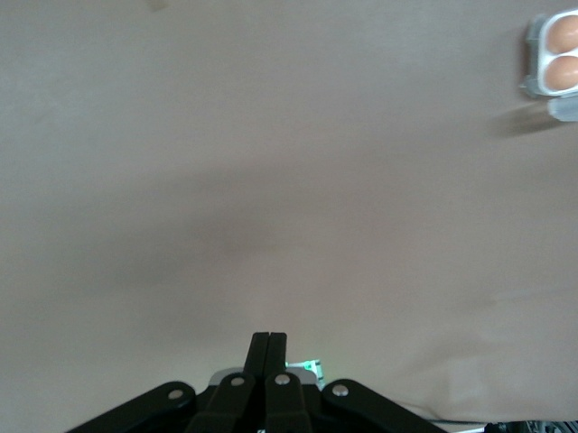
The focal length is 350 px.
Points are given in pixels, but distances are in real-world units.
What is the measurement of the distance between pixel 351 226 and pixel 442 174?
0.528 feet

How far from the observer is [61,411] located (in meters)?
0.726

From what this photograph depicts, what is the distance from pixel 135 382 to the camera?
2.277 feet

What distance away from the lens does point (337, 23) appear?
46.2 centimetres

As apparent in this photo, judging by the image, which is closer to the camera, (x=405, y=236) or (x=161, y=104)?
(x=161, y=104)

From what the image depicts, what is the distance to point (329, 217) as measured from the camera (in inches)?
22.16

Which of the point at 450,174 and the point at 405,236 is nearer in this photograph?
the point at 450,174

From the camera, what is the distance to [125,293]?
0.618 metres

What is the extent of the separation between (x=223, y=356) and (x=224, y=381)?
23.58 inches

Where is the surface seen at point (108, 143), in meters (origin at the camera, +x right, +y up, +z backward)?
(-0.275, 0.115, -0.522)

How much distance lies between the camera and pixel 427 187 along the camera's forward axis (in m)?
0.543

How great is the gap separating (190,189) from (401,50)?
36.6 cm

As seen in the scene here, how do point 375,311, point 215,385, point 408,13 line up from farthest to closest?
point 375,311 > point 408,13 > point 215,385

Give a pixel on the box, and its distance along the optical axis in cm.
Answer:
(537,55), 45.6 cm

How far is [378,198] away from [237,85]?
0.891 feet

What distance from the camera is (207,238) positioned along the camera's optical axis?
578 millimetres

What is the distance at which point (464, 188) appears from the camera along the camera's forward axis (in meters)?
0.543

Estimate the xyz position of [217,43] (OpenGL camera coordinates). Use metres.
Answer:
(-0.101, 0.240, -0.472)
